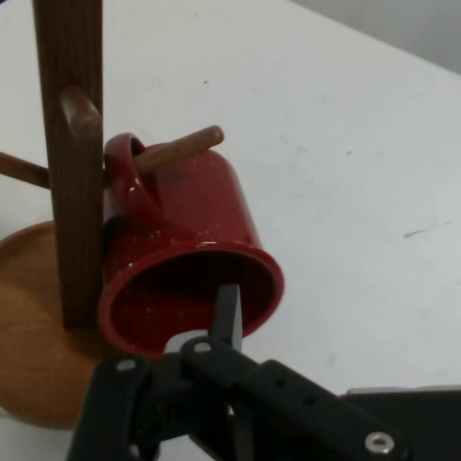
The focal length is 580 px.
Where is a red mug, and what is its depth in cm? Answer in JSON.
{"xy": [185, 239], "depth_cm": 27.4}
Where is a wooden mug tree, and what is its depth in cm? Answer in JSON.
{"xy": [67, 143], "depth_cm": 24.2}
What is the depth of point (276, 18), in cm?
64.3
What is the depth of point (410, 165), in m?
0.543
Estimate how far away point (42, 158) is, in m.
0.455
